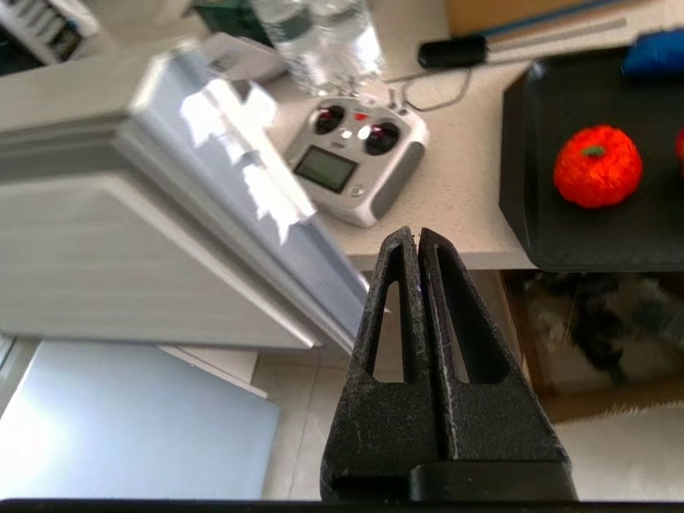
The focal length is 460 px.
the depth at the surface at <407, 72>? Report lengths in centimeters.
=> Approximately 66.3 centimeters
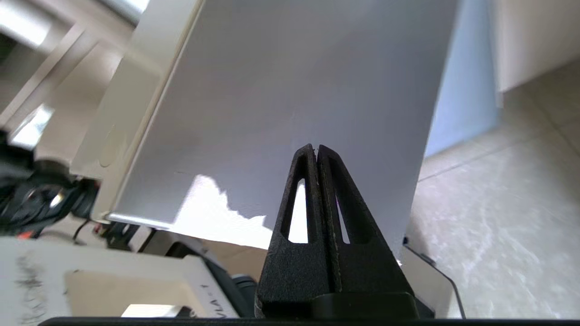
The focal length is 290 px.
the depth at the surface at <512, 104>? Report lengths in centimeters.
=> Approximately 104.1 centimeters
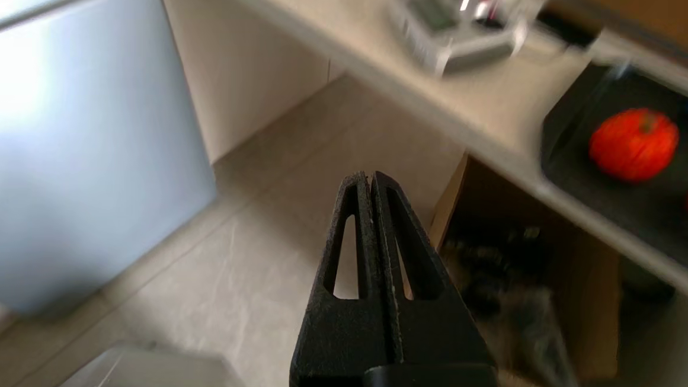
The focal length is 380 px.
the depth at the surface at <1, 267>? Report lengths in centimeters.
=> Approximately 80.5 centimeters
